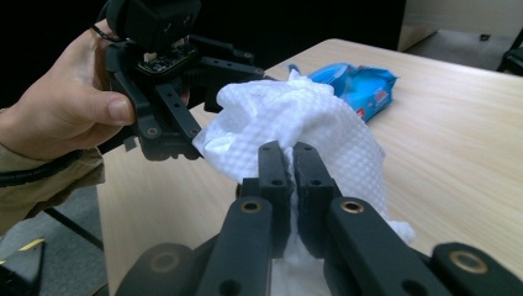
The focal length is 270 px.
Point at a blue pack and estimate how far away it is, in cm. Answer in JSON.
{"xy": [362, 83], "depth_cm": 38.6}
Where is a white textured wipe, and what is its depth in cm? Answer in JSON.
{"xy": [291, 112], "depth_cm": 11.2}
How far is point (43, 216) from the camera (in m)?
1.499
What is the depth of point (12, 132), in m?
0.190
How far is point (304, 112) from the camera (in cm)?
11.1
